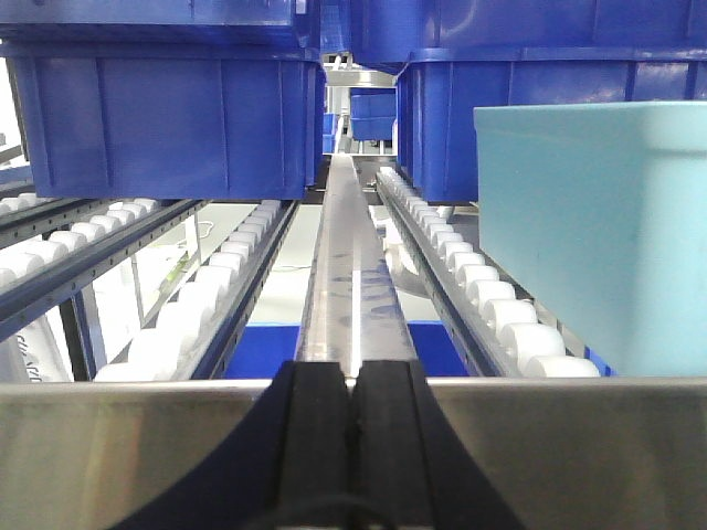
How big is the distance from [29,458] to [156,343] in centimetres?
10.8

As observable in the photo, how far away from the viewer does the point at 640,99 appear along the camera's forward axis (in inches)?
22.95

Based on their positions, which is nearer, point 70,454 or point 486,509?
point 486,509

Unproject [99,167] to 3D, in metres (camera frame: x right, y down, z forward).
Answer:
(-0.278, -0.085, 0.634)

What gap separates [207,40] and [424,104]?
0.25 meters

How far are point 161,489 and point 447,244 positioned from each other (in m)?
0.35

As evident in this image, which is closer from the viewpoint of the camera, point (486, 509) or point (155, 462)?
point (486, 509)

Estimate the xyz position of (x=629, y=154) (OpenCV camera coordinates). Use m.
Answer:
(0.115, -0.035, 0.219)

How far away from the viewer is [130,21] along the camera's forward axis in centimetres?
49.4

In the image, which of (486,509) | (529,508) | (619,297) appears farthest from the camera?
(619,297)

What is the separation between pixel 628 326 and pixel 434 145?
0.44 meters

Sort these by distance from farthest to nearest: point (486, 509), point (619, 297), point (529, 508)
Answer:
point (619, 297) → point (529, 508) → point (486, 509)

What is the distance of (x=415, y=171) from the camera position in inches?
27.51

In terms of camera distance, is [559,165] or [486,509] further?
[559,165]

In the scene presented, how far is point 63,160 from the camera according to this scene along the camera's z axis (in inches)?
24.56

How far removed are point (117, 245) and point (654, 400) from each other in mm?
477

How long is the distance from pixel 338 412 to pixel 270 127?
0.56m

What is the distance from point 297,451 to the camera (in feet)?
0.26

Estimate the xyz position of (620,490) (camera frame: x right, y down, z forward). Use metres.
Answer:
(0.086, 0.077, 0.170)

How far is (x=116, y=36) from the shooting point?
1.825 ft

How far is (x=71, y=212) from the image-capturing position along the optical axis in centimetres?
64.1

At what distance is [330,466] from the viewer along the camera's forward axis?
0.251 ft

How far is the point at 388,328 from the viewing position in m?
0.27
